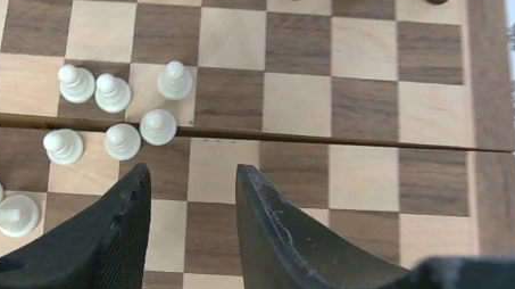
The distance from the fingertips to the cream-white pawn at pixel column 63, row 142 is 7.4 cm.
The left/right displacement of the board at pixel column 378, row 69 relative to the tool tip is 8.4 cm right.
Only counting the approach direction, the board at pixel column 378, row 69 is forward of the fingertip plane by 7.9 cm.
